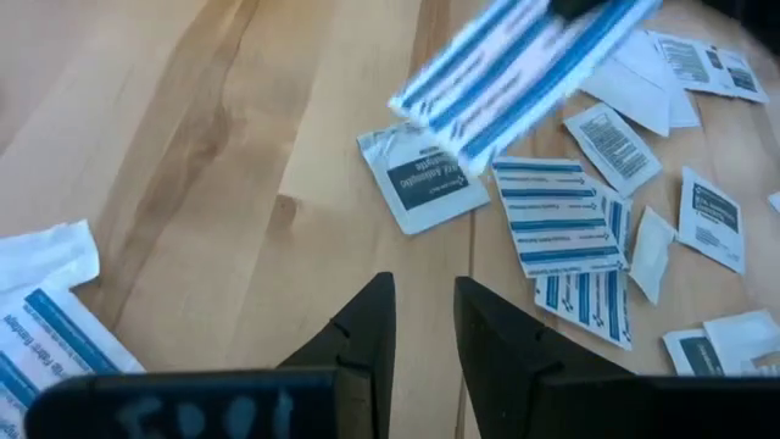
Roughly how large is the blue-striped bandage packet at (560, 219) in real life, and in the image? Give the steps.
Real span: about 6.2 cm
Edge pixels: (543, 159), (575, 272)
Apparent span = sqrt((575 - 543)^2 + (272 - 159)^2) = 117 px
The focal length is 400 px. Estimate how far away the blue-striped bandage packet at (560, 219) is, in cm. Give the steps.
Distance from the camera = focal length * real span / apparent span = 400 * 6.2 / 117 = 21.2 cm
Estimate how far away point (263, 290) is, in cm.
13.9
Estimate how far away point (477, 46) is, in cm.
13.2
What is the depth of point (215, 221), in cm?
14.3
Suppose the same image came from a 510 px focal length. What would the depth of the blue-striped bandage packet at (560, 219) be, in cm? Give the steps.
Distance from the camera = focal length * real span / apparent span = 510 * 6.2 / 117 = 27.0 cm
